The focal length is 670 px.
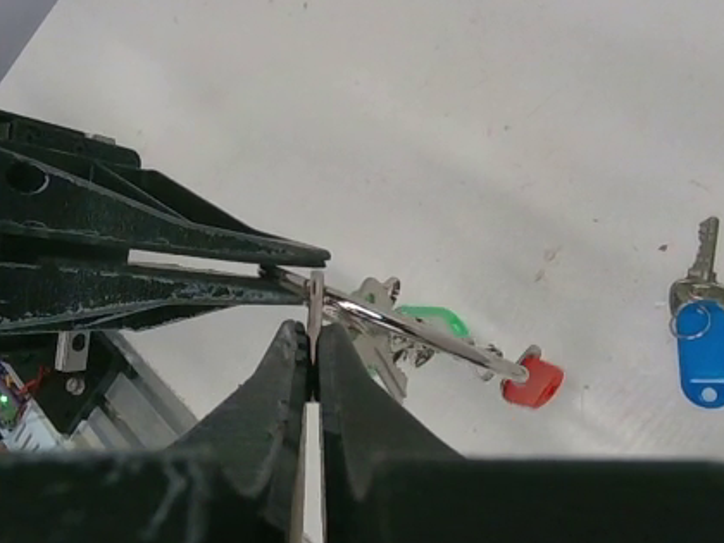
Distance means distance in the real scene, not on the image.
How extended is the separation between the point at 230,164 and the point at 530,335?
9.64 inches

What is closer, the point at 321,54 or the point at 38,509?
the point at 38,509

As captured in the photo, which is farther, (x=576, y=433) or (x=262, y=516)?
(x=576, y=433)

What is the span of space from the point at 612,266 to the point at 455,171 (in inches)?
4.14

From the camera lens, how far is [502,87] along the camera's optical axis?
1.322 ft

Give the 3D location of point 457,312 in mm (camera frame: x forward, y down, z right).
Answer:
(373, 22, 52)

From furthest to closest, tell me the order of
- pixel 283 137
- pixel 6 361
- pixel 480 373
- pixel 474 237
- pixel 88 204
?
pixel 6 361 > pixel 283 137 > pixel 474 237 > pixel 480 373 > pixel 88 204

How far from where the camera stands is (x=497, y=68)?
40.8cm

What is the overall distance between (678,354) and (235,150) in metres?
0.312

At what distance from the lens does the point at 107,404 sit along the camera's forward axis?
461mm

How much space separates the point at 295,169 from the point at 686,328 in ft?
0.830

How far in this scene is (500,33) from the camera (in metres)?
0.414

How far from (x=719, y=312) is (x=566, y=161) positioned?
111mm

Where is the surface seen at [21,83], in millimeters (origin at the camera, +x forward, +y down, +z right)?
(622, -181, -328)

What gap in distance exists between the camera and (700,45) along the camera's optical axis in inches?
14.21

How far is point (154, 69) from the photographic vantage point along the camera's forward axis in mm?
543

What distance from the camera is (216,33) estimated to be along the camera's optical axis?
1.719 ft

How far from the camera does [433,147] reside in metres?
0.410

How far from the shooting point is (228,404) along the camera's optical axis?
96 mm

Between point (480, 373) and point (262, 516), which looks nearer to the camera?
point (262, 516)

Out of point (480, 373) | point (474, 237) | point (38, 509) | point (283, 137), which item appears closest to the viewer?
point (38, 509)

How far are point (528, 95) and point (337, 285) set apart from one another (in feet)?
0.519

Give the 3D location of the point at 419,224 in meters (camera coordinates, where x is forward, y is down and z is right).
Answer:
(0.398, -0.028, 0.033)
